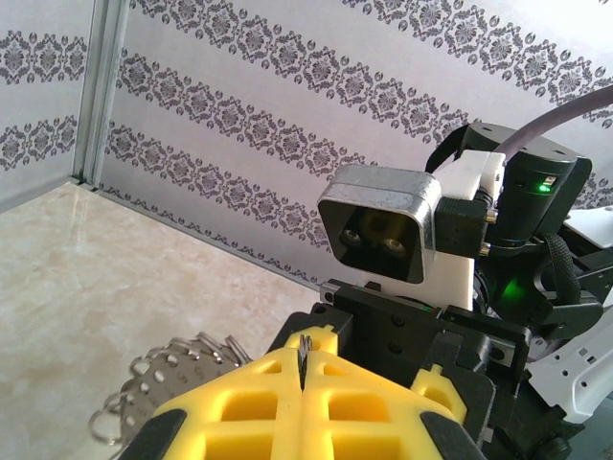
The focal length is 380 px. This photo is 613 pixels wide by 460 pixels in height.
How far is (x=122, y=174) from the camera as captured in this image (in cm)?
75.1

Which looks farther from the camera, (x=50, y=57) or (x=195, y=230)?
(x=195, y=230)

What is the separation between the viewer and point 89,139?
70.3 centimetres

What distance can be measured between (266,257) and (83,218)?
0.34m

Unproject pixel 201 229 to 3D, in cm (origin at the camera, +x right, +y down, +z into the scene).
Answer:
(-20.3, -0.7, 77.6)

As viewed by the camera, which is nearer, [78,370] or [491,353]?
[491,353]

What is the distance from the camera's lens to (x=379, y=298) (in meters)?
0.18

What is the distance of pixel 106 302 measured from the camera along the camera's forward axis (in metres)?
0.48

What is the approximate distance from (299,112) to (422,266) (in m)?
0.56

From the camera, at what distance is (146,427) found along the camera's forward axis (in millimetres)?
59

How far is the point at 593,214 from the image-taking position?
296 millimetres

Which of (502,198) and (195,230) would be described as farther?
(195,230)

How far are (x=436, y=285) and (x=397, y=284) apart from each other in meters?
0.02

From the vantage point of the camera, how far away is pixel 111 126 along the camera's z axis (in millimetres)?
711

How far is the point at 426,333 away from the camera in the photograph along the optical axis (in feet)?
0.52

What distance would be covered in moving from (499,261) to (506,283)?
2.2 centimetres

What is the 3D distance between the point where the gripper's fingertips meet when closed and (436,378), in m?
0.06

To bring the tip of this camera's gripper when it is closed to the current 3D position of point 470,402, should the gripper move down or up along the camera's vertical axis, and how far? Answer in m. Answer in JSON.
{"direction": "down", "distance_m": 0.022}

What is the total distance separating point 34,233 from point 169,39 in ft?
1.23

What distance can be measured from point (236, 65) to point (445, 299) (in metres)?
0.58

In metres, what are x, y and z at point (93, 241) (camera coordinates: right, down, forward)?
(-0.313, 0.013, 0.567)

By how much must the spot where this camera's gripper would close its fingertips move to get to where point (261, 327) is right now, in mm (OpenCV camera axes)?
(-58, 104, 462)

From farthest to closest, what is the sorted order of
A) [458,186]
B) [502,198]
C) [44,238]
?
[44,238], [502,198], [458,186]

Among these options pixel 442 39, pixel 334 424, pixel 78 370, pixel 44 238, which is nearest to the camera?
pixel 334 424

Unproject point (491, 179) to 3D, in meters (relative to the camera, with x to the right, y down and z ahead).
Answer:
(0.075, -0.021, 0.147)

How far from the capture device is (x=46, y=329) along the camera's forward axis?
1.373 ft

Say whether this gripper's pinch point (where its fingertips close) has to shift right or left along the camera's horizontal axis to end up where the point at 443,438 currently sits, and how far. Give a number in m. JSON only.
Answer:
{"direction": "right", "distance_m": 0.021}
